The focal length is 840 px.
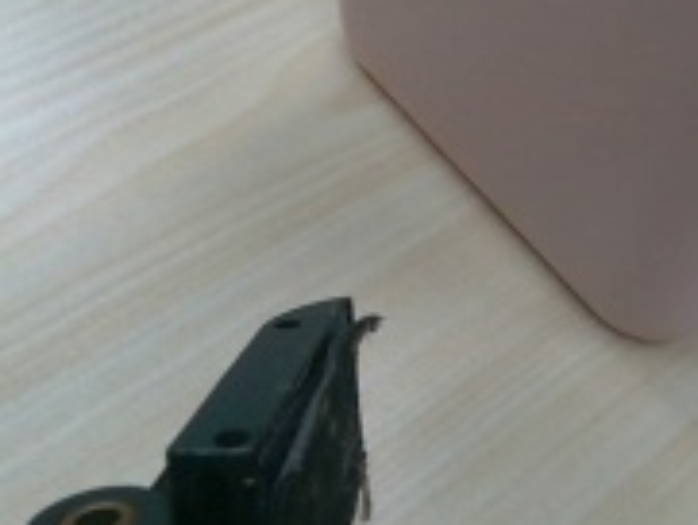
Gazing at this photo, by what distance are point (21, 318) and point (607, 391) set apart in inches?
5.60

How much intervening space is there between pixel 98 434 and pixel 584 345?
11.6 centimetres

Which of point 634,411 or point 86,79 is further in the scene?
point 86,79

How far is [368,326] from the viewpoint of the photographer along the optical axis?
207 millimetres

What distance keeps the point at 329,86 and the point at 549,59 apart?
96 millimetres

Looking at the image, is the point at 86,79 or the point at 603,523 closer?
the point at 603,523

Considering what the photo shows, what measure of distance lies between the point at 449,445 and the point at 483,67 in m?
0.088

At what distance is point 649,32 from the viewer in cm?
14.0

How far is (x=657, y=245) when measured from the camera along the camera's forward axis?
0.564ft

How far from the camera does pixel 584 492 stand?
0.607ft

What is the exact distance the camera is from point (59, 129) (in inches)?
9.72

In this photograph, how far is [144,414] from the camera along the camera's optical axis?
0.202 metres

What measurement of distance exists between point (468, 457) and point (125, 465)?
0.252ft

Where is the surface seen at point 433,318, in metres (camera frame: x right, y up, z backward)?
(0.022, -0.014, -0.210)

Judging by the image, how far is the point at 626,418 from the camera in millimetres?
193

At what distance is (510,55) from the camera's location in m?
0.181

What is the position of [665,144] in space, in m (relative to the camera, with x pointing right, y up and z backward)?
(0.060, 0.023, -0.153)

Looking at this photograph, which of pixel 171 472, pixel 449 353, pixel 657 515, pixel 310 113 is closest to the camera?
pixel 171 472

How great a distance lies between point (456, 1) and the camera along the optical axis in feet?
0.622

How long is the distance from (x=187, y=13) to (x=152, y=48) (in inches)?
0.70

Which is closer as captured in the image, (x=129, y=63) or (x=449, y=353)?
(x=449, y=353)

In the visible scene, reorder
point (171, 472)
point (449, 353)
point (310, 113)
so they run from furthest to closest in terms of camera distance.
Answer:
point (310, 113) → point (449, 353) → point (171, 472)

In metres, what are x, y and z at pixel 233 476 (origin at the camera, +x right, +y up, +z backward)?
(-0.009, -0.018, -0.072)
